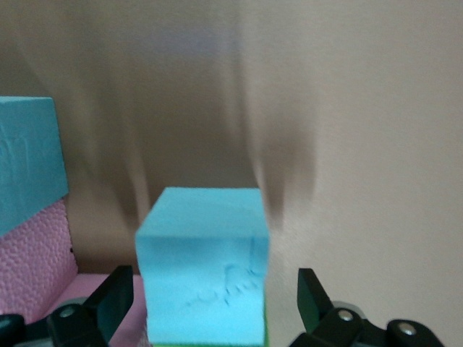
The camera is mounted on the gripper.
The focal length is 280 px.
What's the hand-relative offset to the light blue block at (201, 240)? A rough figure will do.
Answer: 0 inches left; 2 inches up; 2 inches back.
